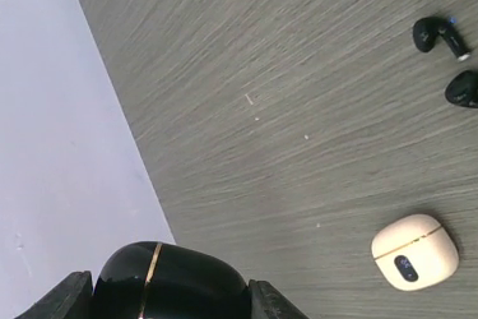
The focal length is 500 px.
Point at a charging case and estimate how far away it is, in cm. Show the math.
Pixel: (414, 253)
Edge pixels: (381, 272), (448, 234)
Size in the image = √((448 − 381)² + (272 − 234)²) = 77 px
Actual size ≈ 4.9 cm
Distance from the camera = focal length × actual size ÷ size in the image = 500 × 4.9 ÷ 77 = 31.8 cm
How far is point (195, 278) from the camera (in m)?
0.14
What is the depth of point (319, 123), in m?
0.36
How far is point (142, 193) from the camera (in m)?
0.71
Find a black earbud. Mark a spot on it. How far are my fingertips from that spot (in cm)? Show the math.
Where the fingertips would meet: at (171, 294), depth ≈ 14.9 cm
Black earbud: at (431, 27), depth ≈ 25.9 cm
Ahead = object depth − fingertip depth = 25.9 − 14.9 = 11.0 cm
Right of the fingertips ≈ 13.4 cm
Down from the fingertips ≈ -12.6 cm
Straight-line distance = √(ahead² + right² + down²) = √(11.0² + 13.4² + (-12.6)²) = 21.4 cm
